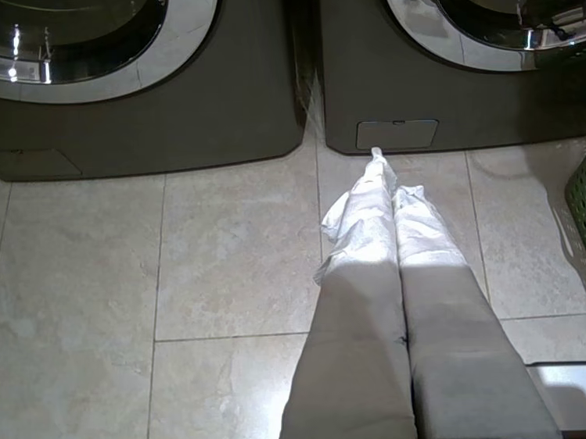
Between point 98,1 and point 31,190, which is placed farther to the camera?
point 31,190

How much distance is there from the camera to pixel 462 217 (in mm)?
1085

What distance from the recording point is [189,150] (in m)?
1.086

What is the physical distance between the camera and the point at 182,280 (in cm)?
109.2

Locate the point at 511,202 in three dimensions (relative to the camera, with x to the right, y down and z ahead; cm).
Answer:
(48.0, -3.8, 108.7)

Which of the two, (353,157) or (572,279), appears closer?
(572,279)

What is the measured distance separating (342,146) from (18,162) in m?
0.667

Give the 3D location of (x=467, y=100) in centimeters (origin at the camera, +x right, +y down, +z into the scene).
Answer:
(33.2, -22.8, 94.8)

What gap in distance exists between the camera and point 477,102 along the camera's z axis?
0.956 meters

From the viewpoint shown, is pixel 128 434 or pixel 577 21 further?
pixel 128 434

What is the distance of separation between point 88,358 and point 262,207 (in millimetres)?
462

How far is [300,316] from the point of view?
1037mm

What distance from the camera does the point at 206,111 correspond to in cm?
96.4

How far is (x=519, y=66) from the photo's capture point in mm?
822

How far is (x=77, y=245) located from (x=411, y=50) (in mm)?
799

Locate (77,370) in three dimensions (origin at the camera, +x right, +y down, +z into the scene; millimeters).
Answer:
(-422, 298, 1048)

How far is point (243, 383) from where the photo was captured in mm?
1006

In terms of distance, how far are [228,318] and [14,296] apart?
0.449m

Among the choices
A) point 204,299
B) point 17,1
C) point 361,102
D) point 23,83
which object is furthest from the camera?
point 204,299

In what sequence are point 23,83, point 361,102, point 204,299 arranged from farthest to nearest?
1. point 204,299
2. point 361,102
3. point 23,83

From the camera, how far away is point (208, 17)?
0.740 meters

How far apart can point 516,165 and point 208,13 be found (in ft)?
2.464

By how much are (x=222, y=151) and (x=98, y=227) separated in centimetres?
31.7
